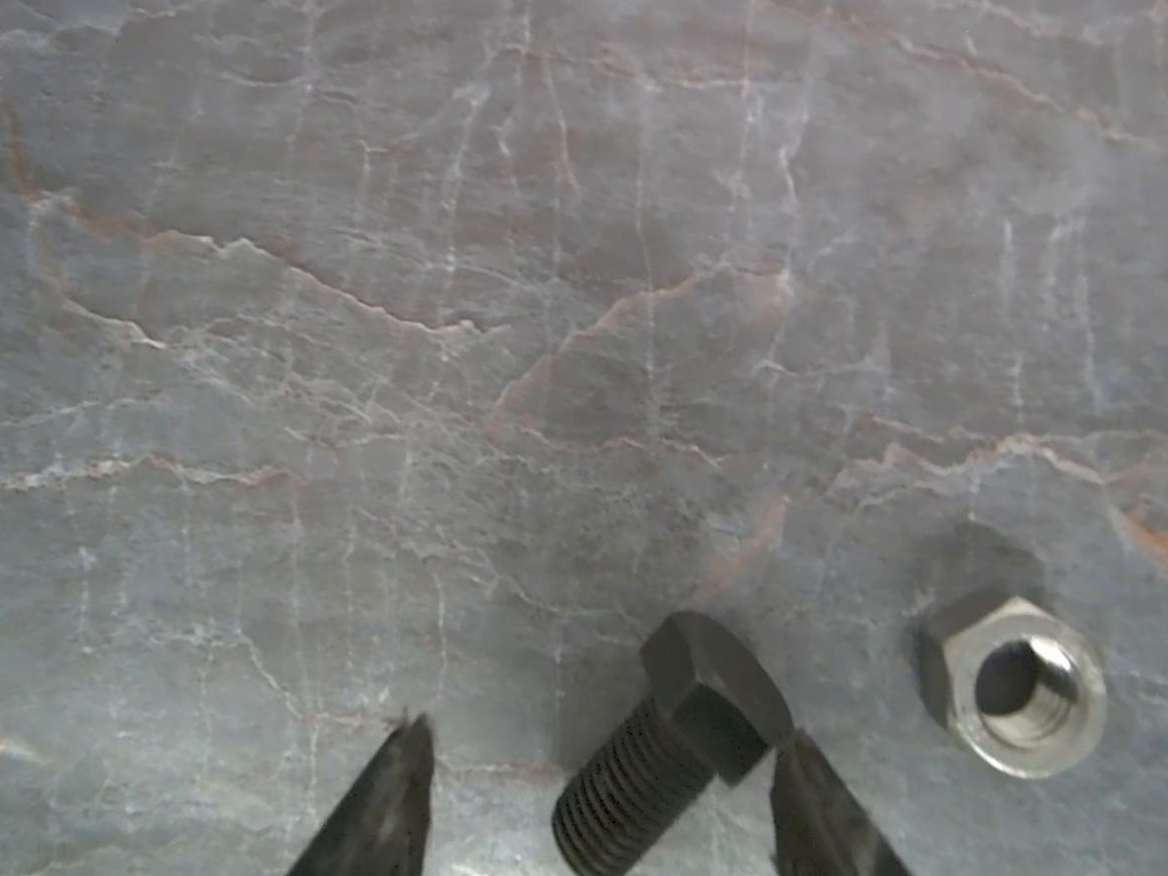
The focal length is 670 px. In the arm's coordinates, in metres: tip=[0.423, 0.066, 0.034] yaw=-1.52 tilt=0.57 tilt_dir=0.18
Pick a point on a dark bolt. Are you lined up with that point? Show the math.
Dark bolt: at (708, 720)
Going straight down, the gripper lands at: (607, 692)
Gap right in the image ≈ 0.016 m
Gap up in the image ≈ 0.003 m
Image right, in the arm's axes = (cos(yaw), sin(yaw)) = (cos(-1.52), sin(-1.52)) = (0.051, -0.999)
Image up, in the arm's axes = (-sin(yaw), cos(yaw)) = (0.999, 0.051)
Move = gap right × image right + gap up × image up = 0.016 × (0.051, -0.999) + 0.003 × (0.999, 0.051) = (0.004, -0.016) m
Target = tip + move = (0.423, 0.066) + (0.004, -0.016) = (0.427, 0.050) m
Distance to move = √(0.004² + (-0.016)²) = 0.016 m
Lined up (within 0.02 m)? 0.016 < 0.02, so yes
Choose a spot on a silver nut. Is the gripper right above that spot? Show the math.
Silver nut: at (1013, 670)
Going straight down, the gripper lands at: (607, 692)
Gap right in the image ≈ 0.069 m
Gap up in the image ≈ 0.005 m
Image right, in the arm's axes = (cos(yaw), sin(yaw)) = (cos(-1.52), sin(-1.52)) = (0.051, -0.999)
Image up, in the arm's axes = (-sin(yaw), cos(yaw)) = (0.999, 0.051)
Move = gap right × image right + gap up × image up = 0.069 × (0.051, -0.999) + 0.005 × (0.999, 0.051) = (0.009, -0.069) m
Target = tip + move = (0.423, 0.066) + (0.009, -0.069) = (0.432, -0.003) m
Distance to move = √(0.009² + (-0.069)²) = 0.070 m
Lined up (within 0.02 m)? 0.070 ≥ 0.02, so no
